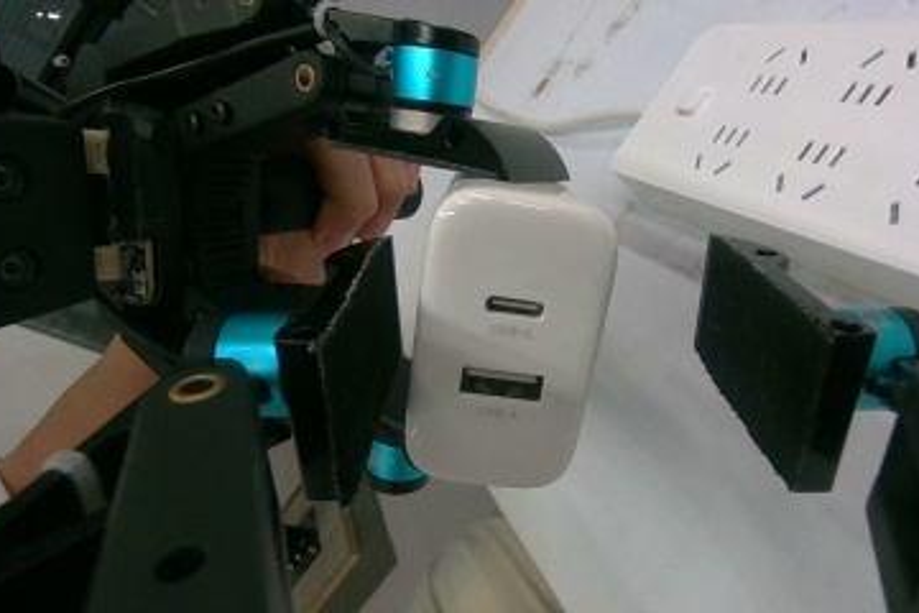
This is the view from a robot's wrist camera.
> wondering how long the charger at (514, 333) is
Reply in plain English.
It comes to about 47 mm.
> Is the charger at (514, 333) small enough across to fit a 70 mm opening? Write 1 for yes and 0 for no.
1
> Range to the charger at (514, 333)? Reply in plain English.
It's about 82 mm away.
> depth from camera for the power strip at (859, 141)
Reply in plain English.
That's 185 mm.
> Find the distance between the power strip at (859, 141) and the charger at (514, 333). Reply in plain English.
My estimate is 167 mm.
